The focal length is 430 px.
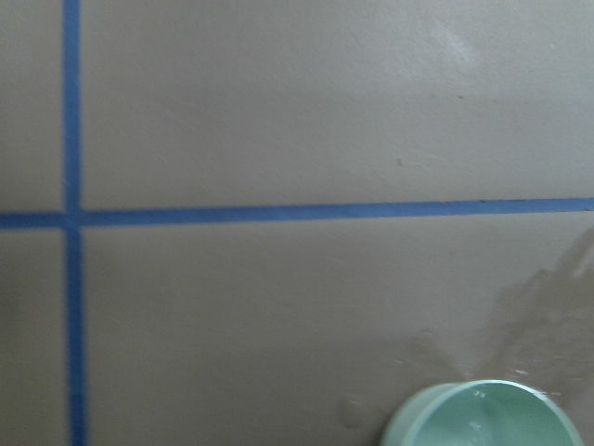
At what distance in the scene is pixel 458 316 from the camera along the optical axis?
0.931 feet

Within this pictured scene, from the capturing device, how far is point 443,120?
0.994 feet

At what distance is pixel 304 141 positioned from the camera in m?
0.28

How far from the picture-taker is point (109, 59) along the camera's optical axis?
269mm

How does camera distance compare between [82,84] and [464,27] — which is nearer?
[82,84]

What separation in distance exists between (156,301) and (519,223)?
0.25 meters

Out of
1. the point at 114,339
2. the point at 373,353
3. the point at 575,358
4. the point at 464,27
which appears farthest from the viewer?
the point at 464,27

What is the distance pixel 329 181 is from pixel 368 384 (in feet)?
0.43

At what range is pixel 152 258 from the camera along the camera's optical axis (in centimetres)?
25.6

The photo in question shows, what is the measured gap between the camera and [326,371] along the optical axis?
0.866 feet

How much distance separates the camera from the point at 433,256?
287 millimetres

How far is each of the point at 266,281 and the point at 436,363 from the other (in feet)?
0.40

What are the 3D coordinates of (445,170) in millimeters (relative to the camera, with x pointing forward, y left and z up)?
(298, -102, 38)

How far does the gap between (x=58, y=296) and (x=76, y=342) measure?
2.8cm

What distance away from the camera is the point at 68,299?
24.6 centimetres

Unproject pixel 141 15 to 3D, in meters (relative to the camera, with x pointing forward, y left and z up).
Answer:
(0.277, 0.100, 0.135)

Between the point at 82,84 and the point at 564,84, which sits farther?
the point at 564,84

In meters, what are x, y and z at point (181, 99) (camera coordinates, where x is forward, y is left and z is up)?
(0.273, 0.073, 0.079)

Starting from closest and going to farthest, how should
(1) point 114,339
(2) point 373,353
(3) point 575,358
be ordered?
(1) point 114,339 → (2) point 373,353 → (3) point 575,358

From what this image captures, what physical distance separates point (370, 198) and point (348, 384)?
0.12 meters

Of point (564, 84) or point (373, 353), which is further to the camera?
point (564, 84)

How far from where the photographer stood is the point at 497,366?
0.928 feet

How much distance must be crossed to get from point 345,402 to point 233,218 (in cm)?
13.2
